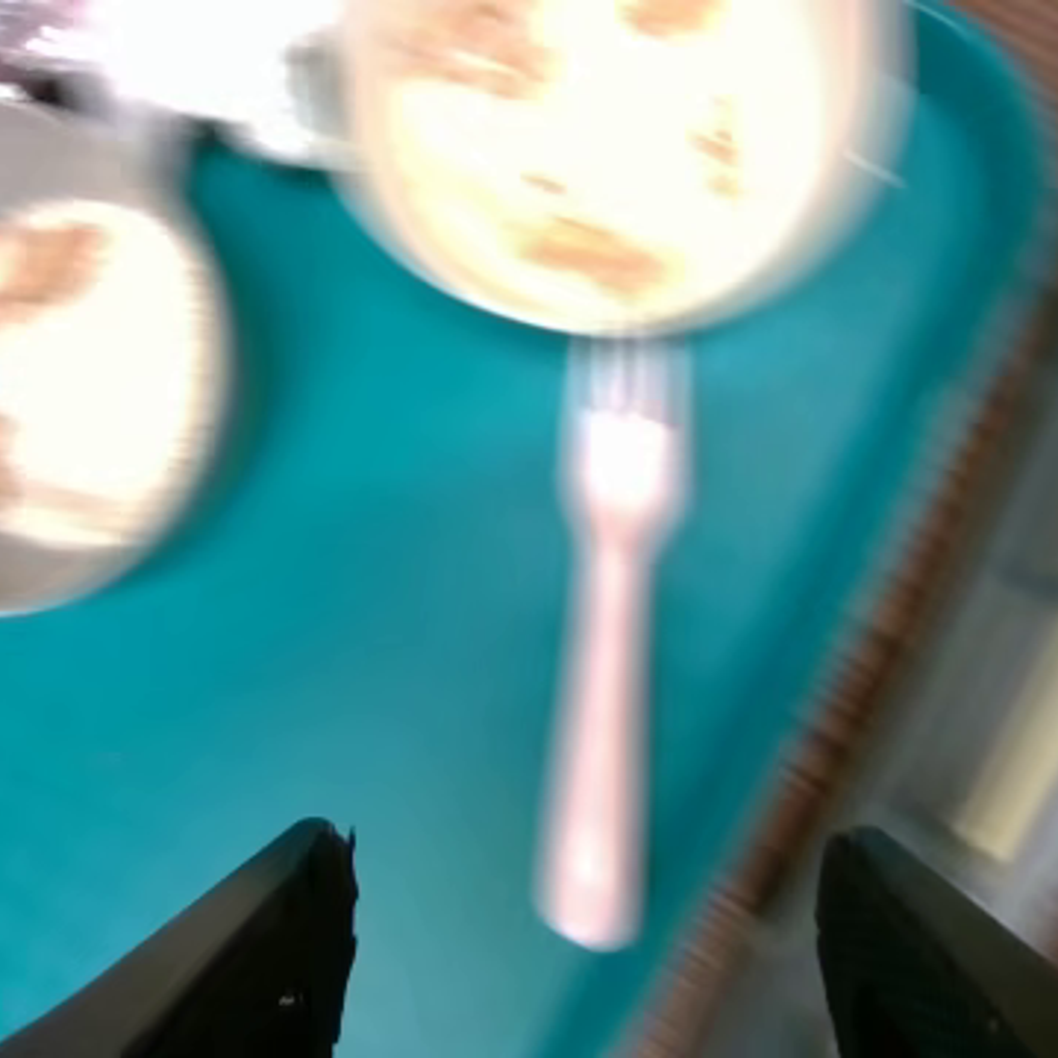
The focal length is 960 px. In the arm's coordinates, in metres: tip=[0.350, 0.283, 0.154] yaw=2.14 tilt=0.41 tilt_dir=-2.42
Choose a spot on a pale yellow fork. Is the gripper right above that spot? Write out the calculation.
Pale yellow fork: at (606, 706)
Going straight down, the gripper lands at: (624, 648)
Gap right in the image ≈ -0.004 m
Gap up in the image ≈ -0.015 m
Image right, in the arm's axes = (cos(yaw), sin(yaw)) = (cos(2.14), sin(2.14)) = (-0.539, 0.842)
Image up, in the arm's axes = (-sin(yaw), cos(yaw)) = (-0.842, -0.539)
Move = gap right * image right + gap up * image up = -0.004 * (-0.539, 0.842) + (-0.015) * (-0.842, -0.539) = (0.015, 0.005) m
Target = tip + move = (0.350, 0.283) + (0.015, 0.005) = (0.365, 0.288) m
Distance to move = sqrt(0.015^2 + 0.005^2) = 0.016 m
Lined up (within 0.02 m)? 0.016 < 0.02, so yes
